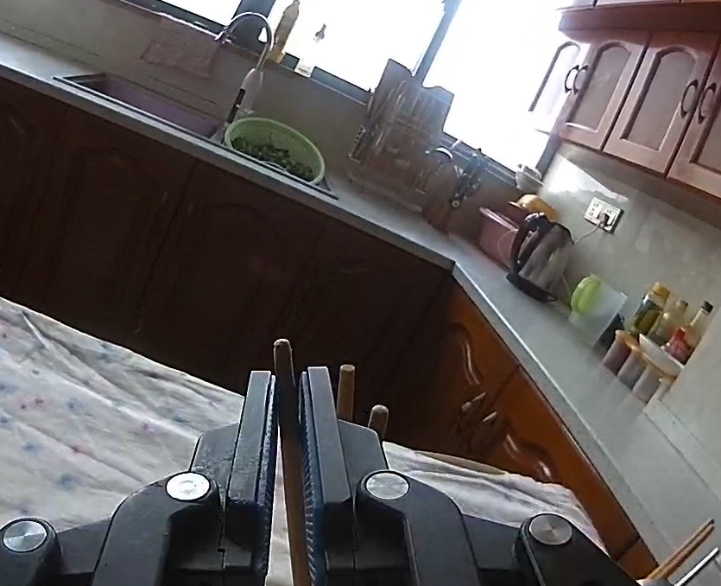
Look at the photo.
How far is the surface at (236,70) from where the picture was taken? 1.60 m.
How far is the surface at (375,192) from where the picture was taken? 1.69 m.
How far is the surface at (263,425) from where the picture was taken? 0.10 m.
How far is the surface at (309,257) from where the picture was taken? 1.33 m.
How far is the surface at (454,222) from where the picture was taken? 1.81 m.
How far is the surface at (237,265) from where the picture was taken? 1.31 m.
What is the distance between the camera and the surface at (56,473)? The surface at (56,473) sits about 0.31 m away.
